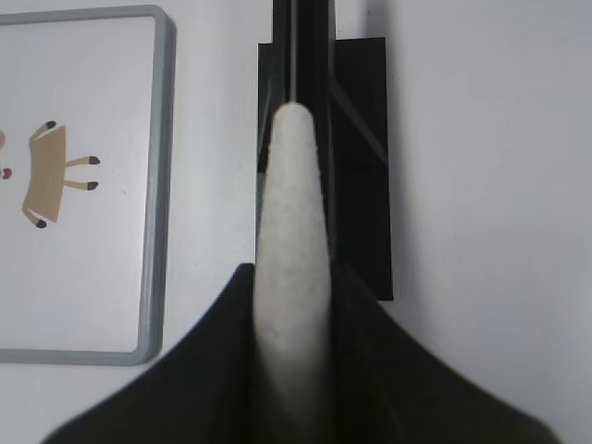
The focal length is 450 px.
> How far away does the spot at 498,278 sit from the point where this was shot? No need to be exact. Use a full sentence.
Along the camera's viewing axis, the spot at 498,278 is 10 in out.
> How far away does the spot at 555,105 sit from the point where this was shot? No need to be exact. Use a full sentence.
Along the camera's viewing axis, the spot at 555,105 is 10 in out.
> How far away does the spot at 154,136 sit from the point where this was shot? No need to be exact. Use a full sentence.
Along the camera's viewing axis, the spot at 154,136 is 11 in out.
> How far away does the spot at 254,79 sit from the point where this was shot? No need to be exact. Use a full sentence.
Along the camera's viewing axis, the spot at 254,79 is 11 in out.
